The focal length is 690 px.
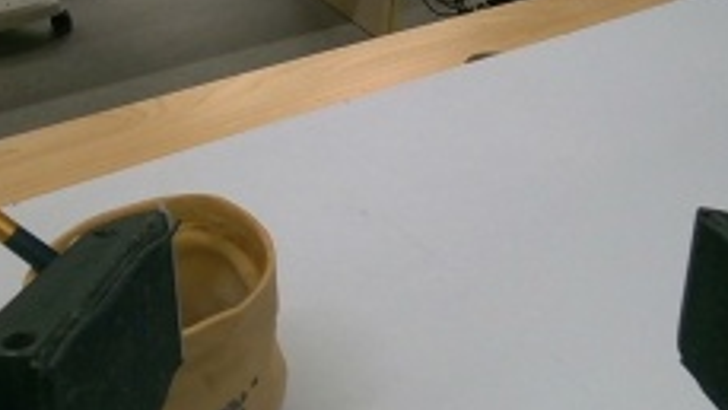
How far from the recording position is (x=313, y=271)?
0.325 m

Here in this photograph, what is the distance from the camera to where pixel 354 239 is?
343mm

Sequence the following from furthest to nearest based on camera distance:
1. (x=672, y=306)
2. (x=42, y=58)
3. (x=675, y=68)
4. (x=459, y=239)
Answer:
(x=42, y=58)
(x=675, y=68)
(x=459, y=239)
(x=672, y=306)

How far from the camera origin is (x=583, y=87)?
18.44 inches

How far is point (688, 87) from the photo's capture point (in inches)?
18.76

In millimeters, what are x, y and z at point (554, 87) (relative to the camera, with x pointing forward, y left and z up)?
(467, -129, 79)

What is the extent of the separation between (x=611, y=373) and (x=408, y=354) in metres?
0.085

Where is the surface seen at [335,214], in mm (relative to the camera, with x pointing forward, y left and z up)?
(358, 15, -5)

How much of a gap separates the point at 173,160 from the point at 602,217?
0.236m

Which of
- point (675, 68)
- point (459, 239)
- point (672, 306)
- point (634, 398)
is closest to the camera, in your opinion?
point (634, 398)

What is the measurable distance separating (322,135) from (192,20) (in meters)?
1.572

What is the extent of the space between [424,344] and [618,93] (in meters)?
0.261

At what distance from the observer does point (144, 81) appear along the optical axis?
5.271 feet

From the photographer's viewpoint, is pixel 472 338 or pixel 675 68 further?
pixel 675 68

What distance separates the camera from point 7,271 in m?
0.316

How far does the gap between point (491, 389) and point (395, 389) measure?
3.9 cm

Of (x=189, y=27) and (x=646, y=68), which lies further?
(x=189, y=27)

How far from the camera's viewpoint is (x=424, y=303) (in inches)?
12.32

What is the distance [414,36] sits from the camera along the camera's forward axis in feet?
1.834

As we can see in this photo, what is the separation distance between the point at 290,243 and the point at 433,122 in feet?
0.453

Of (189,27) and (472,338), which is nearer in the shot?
(472,338)

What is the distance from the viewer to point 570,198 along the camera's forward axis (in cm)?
37.5

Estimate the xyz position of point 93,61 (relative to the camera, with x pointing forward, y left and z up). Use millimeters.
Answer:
(1664, 654, 346)
